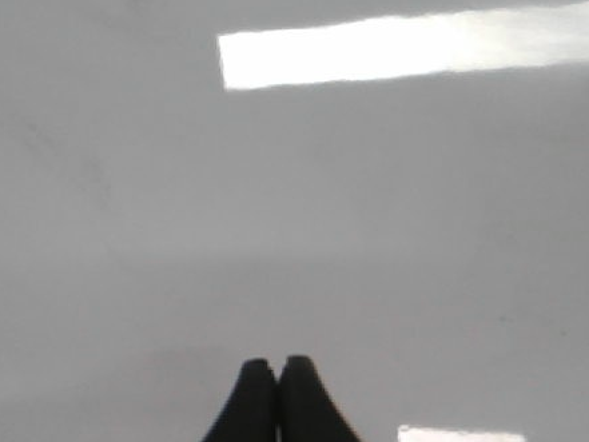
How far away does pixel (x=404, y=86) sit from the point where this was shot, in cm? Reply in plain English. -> Depth: 17.9 cm.
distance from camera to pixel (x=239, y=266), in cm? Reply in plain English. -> It's 17.4 cm away.
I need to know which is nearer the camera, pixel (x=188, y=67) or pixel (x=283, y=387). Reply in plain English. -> I'd say pixel (x=283, y=387).
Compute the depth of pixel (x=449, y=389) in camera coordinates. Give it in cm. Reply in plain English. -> Around 16.2 cm.
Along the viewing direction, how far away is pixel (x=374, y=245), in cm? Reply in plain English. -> Pixel (x=374, y=245) sits about 17.1 cm away.
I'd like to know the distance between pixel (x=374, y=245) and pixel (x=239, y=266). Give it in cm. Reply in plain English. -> 3.6 cm or so.
